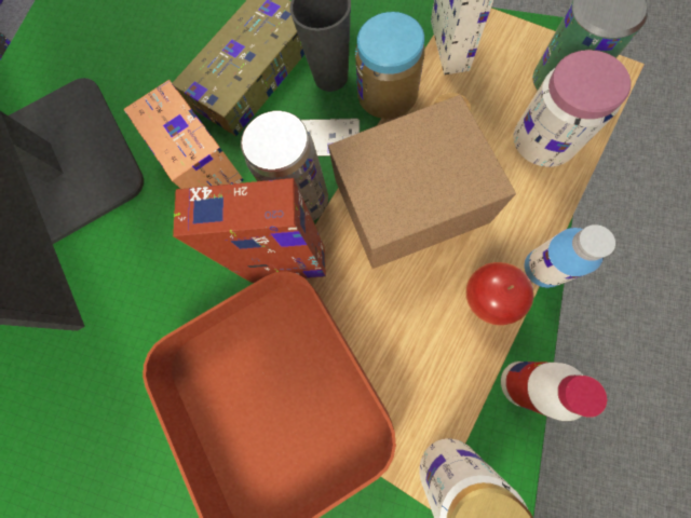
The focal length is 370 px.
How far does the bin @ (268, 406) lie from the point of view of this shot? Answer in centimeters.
Maybe 40.8 centimetres.
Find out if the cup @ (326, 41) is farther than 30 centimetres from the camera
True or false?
true
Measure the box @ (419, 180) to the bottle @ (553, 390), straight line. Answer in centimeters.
22.2 centimetres
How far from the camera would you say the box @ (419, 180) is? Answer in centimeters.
It's about 37.4 centimetres away.
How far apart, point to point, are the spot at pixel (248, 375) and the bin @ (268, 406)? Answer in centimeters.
Around 4.1 centimetres, point to point.
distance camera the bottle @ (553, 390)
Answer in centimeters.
Depth: 30.0 centimetres.
